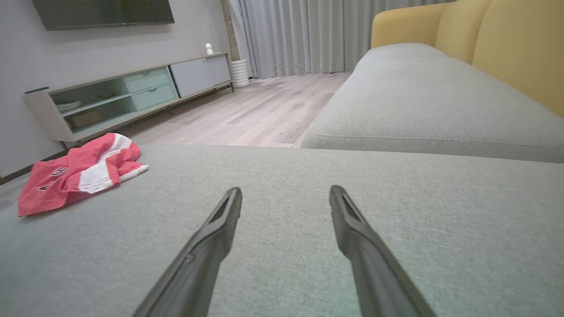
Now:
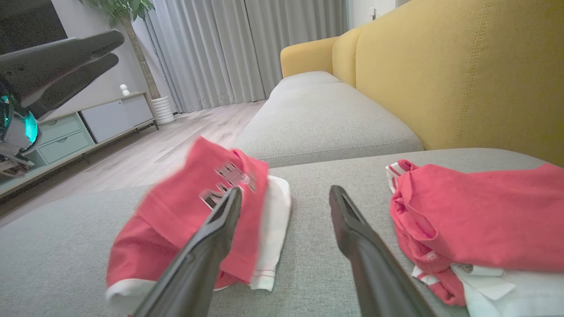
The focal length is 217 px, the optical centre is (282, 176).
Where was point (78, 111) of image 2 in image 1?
[168, 64]
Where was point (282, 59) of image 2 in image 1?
[374, 26]
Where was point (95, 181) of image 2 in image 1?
[175, 132]
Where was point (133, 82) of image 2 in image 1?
[217, 42]
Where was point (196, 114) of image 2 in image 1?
[270, 81]
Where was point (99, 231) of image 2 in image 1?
[180, 191]
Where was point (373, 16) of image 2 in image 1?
out of view
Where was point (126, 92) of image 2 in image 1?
[210, 51]
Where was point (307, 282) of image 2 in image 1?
out of view
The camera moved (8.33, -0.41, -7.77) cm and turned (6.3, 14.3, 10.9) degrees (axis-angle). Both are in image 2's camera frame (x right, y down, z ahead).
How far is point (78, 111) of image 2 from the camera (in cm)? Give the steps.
Match in image 1: (168, 64)
Lens distortion: too large to triangulate
Depth by eye ≈ 187.8 cm
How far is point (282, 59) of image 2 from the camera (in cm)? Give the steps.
Match in image 1: (374, 26)
Lens distortion: small
Without the rotation = (374, 26) rotated by (-6.3, -14.3, -10.9) degrees = (288, 58)
Disparity in x = 288 - 282 = 6 px, too small to triangulate
Depth by eye ≈ 257.0 cm
